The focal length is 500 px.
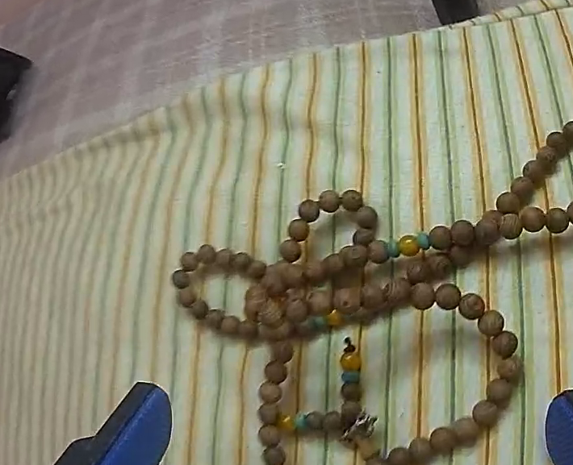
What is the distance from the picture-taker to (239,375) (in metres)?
0.15

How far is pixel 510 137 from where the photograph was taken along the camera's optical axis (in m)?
0.14

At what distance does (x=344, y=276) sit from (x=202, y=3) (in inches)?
6.70

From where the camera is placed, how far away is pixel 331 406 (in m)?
0.14

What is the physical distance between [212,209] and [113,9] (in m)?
0.19

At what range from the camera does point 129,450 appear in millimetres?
89

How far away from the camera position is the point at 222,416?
0.488ft

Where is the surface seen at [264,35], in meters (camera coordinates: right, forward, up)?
(-0.011, 0.205, 0.085)

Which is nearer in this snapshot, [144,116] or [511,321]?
[511,321]

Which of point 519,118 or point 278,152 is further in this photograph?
point 278,152

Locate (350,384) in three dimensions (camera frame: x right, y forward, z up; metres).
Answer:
(0.017, 0.134, -0.043)

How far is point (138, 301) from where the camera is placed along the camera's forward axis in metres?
0.18

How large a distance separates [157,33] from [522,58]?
180 millimetres

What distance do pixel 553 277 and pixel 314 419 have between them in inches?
3.04

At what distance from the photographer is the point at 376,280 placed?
142mm

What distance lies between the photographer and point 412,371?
12.9 cm

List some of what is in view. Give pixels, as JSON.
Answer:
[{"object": "tangled wooden bead necklace", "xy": [351, 285]}]

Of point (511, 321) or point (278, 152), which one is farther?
point (278, 152)
